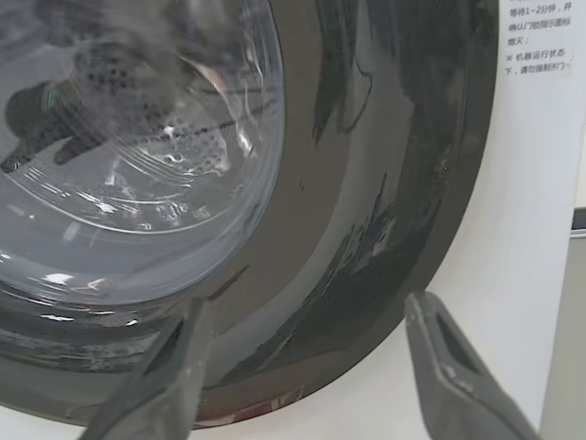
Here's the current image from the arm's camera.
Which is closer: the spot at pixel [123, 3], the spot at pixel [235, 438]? spot at pixel [123, 3]
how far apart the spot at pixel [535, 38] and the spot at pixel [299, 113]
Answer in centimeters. 11.6
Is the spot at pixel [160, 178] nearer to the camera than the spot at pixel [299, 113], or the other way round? spot at pixel [299, 113]
